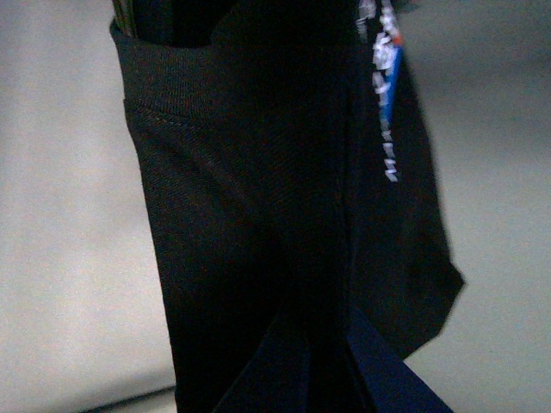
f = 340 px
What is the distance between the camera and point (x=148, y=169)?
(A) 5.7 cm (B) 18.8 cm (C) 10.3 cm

C

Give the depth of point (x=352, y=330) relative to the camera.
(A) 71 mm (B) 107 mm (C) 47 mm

A

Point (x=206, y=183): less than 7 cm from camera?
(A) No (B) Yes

A

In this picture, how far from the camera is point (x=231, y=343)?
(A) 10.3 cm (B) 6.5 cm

A

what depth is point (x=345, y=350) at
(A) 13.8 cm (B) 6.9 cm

B

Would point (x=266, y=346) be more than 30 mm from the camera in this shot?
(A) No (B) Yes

B

